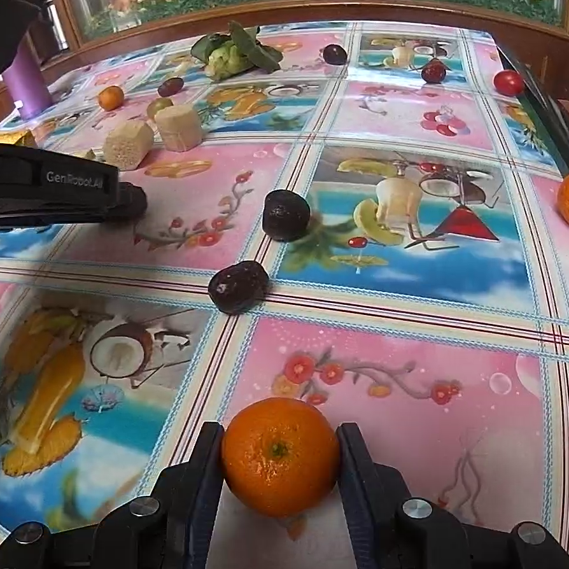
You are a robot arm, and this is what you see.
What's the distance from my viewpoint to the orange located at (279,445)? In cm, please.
9.8 centimetres
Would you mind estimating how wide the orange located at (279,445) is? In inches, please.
1.3 inches
